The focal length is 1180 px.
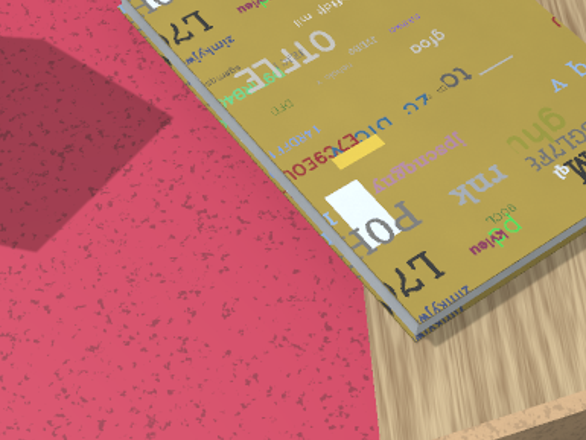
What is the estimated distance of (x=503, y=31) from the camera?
51.4 cm

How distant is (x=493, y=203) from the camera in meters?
0.461

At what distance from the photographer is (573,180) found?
469mm

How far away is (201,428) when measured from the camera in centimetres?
41.9

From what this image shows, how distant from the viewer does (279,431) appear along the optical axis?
420mm

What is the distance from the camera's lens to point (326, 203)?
45.9cm

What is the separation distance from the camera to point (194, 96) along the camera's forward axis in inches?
20.01

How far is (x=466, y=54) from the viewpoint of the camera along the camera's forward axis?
506mm

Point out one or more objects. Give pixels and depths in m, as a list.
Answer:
- book (404, 96): 0.491 m
